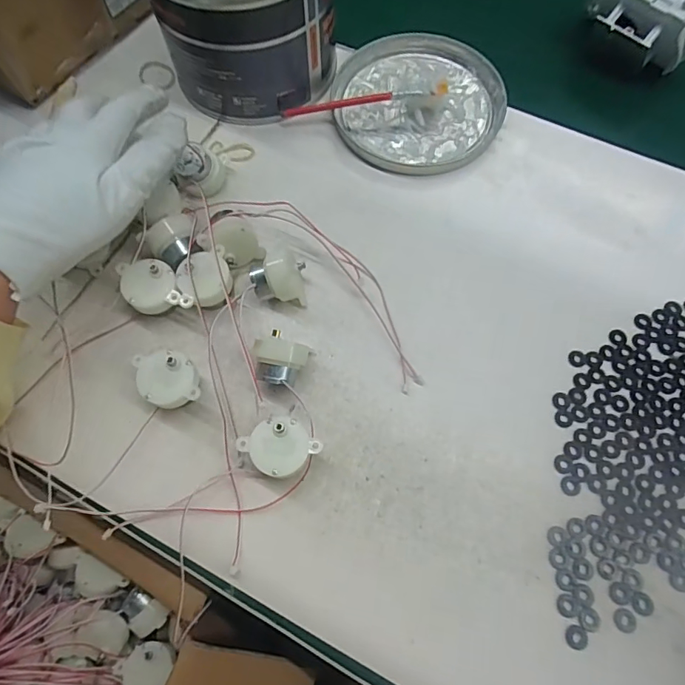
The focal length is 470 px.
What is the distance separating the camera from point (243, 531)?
25.4 cm

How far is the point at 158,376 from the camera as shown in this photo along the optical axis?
26.1 centimetres

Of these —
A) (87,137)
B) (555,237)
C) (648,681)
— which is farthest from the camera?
(555,237)

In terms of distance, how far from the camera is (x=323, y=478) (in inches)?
10.42

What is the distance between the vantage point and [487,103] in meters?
0.362

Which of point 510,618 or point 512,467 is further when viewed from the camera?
point 512,467

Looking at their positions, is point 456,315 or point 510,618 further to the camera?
point 456,315

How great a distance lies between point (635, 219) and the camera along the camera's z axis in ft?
1.057

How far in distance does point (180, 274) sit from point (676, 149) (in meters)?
0.414

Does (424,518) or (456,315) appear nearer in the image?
(424,518)

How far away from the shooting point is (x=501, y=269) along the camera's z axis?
308mm

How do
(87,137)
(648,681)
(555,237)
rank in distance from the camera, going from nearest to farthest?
(648,681)
(87,137)
(555,237)

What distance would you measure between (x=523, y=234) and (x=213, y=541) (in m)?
0.271

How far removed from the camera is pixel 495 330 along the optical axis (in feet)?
0.961

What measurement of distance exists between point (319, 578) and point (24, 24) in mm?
413

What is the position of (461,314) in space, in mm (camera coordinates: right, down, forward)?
(76, -18, 298)

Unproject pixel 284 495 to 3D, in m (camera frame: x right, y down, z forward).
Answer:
(-0.032, 0.084, 0.257)

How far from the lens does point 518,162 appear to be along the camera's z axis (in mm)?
342

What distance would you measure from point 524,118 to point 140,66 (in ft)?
1.017

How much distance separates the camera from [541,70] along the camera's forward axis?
0.415 metres

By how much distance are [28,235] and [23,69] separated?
20.6 cm

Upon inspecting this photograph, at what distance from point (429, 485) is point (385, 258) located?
0.481 ft

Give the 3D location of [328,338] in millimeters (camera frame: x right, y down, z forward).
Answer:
(-9, -3, 296)
